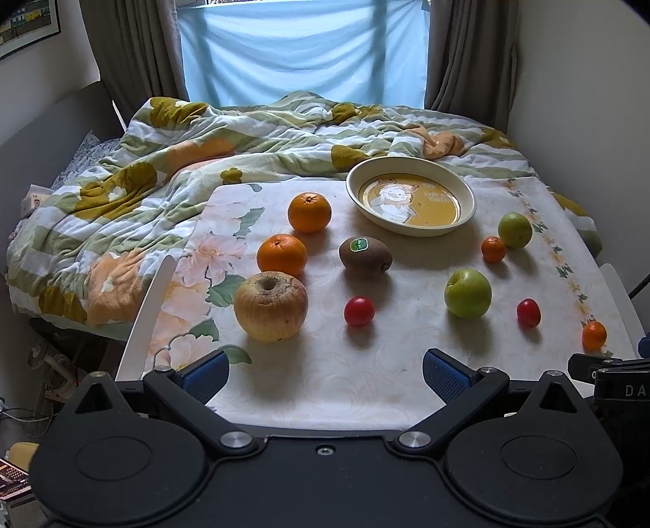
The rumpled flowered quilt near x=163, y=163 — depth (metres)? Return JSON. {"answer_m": 0.855}
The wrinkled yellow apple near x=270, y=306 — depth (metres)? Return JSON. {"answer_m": 0.263}
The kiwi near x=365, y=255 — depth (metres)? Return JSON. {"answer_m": 0.330}
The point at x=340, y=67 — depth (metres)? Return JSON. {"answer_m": 1.289}
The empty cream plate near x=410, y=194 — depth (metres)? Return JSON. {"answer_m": 0.457}
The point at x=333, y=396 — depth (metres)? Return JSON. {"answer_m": 0.268}
